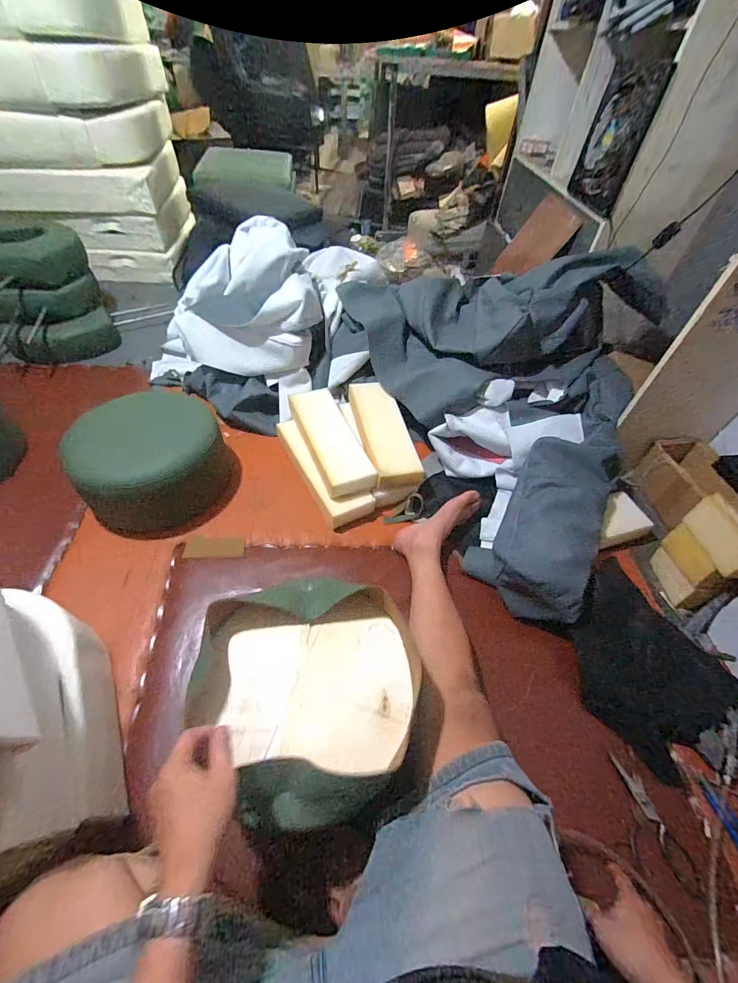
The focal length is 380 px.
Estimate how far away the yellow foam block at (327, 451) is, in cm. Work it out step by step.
Edge pixels: (308, 392), (358, 494)
Actual span parallel to the image plane ≈ 31.5 cm
Span in the image = √((358 − 308)² + (494 − 392)²) = 114 px
Distance from the camera = focal length × actual span / span in the image = 380 × 31.5 / 114 = 105.0 cm
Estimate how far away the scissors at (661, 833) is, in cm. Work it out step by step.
Edge pixels: (613, 753), (701, 901)
Actual span parallel to the image plane ≈ 28.7 cm
Span in the image = √((701 − 613)² + (901 − 753)²) = 172 px
Distance from the camera = focal length × actual span / span in the image = 380 × 28.7 / 172 = 63.4 cm
